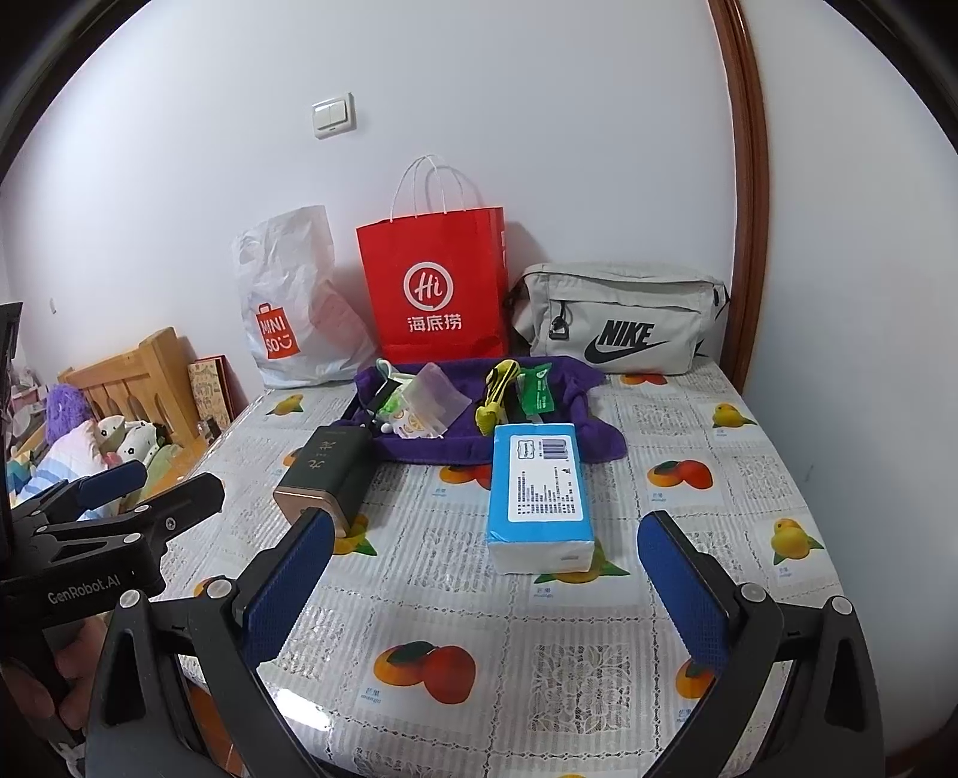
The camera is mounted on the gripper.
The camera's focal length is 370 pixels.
The physical width of the blue tissue pack comes out to nine centimetres.
Measured point to point, the blue tissue pack seen at (540, 495) and the fruit-print tablecloth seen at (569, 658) are fifteen centimetres apart.
Ranking the fruit-print tablecloth and the blue tissue pack by depth, the farther comes out as the blue tissue pack.
